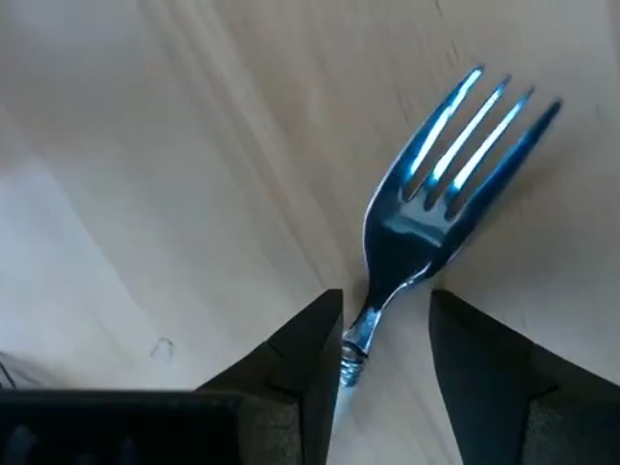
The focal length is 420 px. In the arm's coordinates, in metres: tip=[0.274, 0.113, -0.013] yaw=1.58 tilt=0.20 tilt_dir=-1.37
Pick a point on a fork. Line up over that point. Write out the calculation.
Fork: at (417, 226)
Where the gripper would land: (393, 308)
Offset right in the picture ~ 0.005 m
Offset up in the picture ~ 0.026 m
Picture right, in the arm's axes = (cos(yaw), sin(yaw)) = (cos(1.58), sin(1.58)) = (-0.009, 1.000)
Picture up, in the arm's axes = (-sin(yaw), cos(yaw)) = (-1.000, -0.009)
Move = offset right * picture right + offset up * picture up = 0.005 * (-0.009, 1.000) + 0.026 * (-1.000, -0.009) = (-0.026, 0.005) m
Target = tip + move = (0.274, 0.113) + (-0.026, 0.005) = (0.248, 0.118) m
Length of the move = sqrt((-0.026)**2 + 0.005**2) = 0.026 m
Lined up already (within 0.02 m)? 0.026 >= 0.02, so no
